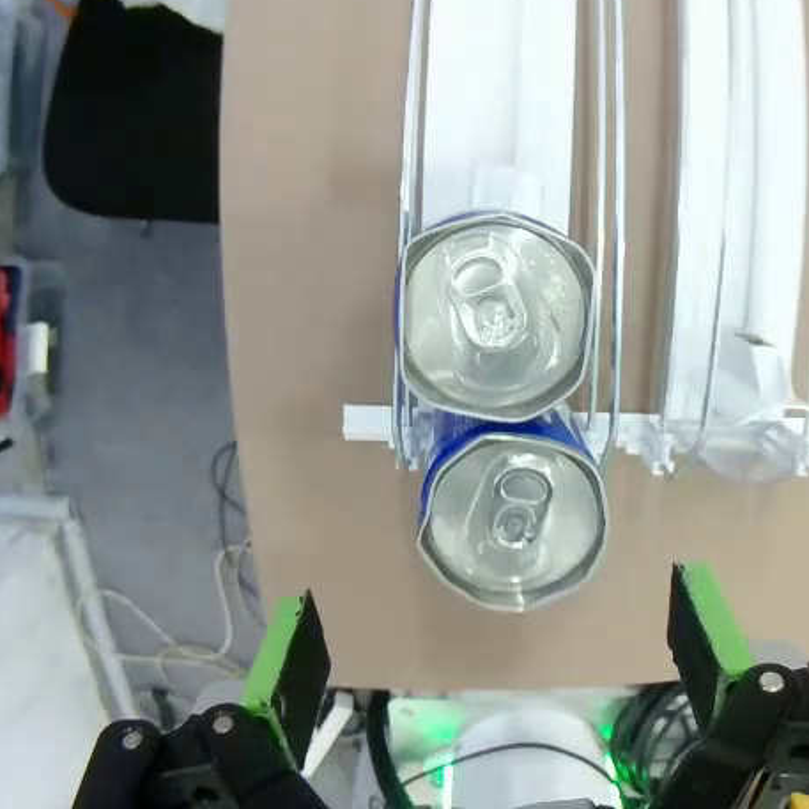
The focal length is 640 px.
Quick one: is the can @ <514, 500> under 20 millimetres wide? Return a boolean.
False
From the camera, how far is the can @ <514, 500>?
165 millimetres or so.
